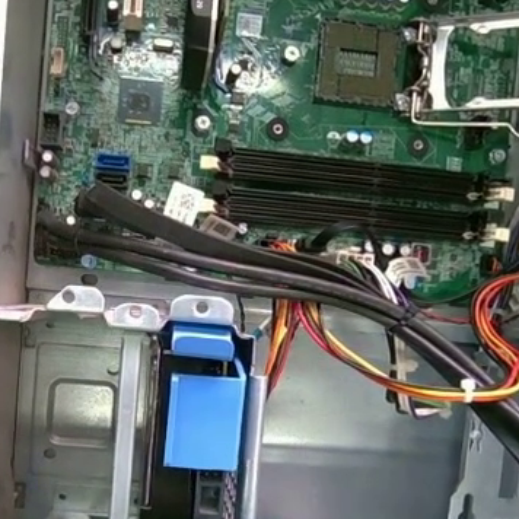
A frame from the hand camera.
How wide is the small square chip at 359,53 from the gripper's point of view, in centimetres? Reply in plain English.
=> In reality, the small square chip at 359,53 is 4 centimetres wide.
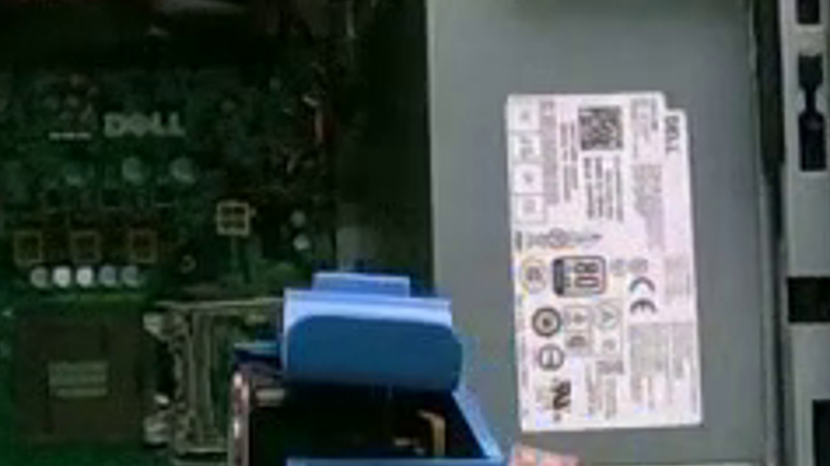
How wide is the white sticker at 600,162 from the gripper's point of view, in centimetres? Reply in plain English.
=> In reality, the white sticker at 600,162 is 4 centimetres wide.
